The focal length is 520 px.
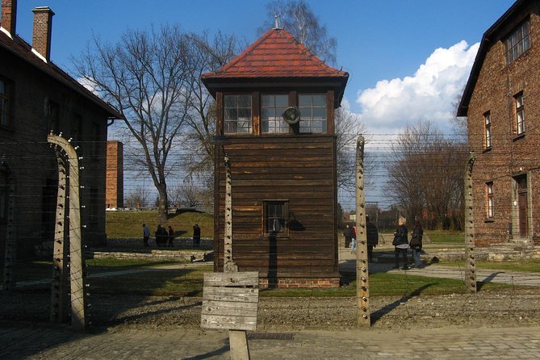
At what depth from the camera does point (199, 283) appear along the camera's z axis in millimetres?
13648

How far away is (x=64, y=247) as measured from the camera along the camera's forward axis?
28.7 ft

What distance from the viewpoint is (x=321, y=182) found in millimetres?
13602

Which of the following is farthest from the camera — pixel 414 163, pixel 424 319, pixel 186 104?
pixel 186 104

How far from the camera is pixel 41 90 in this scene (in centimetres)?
2244

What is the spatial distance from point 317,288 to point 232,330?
7.99 metres

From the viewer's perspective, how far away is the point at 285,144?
13.7m

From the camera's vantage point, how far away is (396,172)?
33562 millimetres

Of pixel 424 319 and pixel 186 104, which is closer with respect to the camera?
pixel 424 319

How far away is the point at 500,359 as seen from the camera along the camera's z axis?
22.0ft

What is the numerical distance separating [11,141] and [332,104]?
41.3 ft

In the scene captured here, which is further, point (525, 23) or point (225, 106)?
point (525, 23)

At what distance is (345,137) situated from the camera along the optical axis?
34812 millimetres

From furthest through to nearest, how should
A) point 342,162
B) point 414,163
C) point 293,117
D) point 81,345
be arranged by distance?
point 414,163
point 342,162
point 293,117
point 81,345

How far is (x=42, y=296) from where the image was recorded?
1145cm

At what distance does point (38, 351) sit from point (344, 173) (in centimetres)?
2357

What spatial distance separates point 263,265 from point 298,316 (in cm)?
395

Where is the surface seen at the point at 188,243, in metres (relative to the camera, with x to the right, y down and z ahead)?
(-5.18, 4.03, 33.00)

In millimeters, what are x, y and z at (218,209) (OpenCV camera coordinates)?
(-1366, 779, 13734)

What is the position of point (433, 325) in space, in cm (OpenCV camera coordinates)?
(278, 247, 880)

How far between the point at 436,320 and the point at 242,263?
5766 mm

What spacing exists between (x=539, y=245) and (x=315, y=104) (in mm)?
12248

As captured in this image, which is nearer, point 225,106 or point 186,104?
point 225,106
